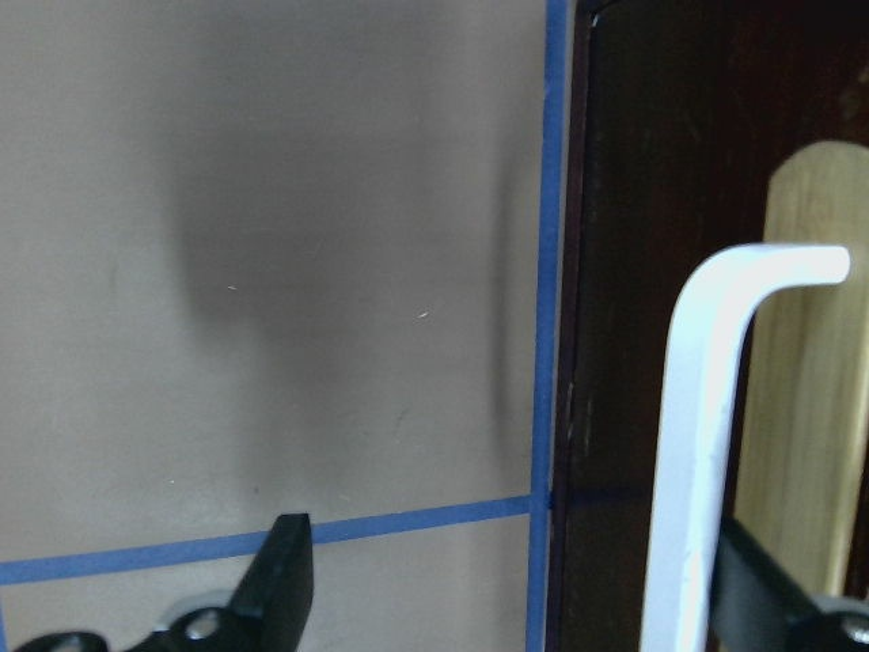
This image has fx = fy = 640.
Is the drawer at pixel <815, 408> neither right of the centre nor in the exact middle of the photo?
no
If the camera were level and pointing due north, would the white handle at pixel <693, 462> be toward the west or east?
east
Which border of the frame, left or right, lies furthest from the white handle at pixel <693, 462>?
left
